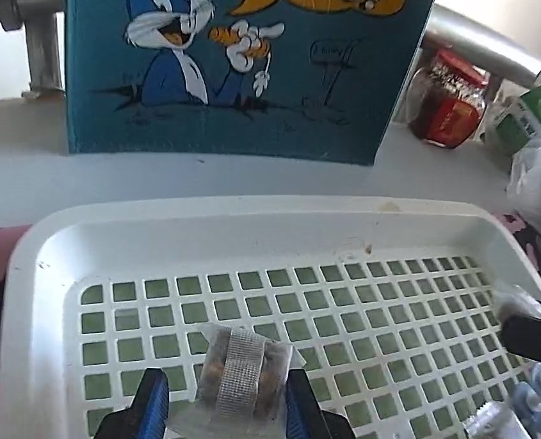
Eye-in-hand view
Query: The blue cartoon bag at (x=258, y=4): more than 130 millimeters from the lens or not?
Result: Yes.
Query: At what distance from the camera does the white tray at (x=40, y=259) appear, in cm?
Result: I'd estimate 14.6 centimeters.
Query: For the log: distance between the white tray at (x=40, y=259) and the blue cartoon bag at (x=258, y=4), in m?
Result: Around 0.215 meters.
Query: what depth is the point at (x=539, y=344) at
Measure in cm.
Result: It's about 14.2 centimeters away.
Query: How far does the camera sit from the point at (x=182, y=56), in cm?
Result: 25.4 centimeters or so.
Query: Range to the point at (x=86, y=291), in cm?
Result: I'd say 16.8 centimeters.
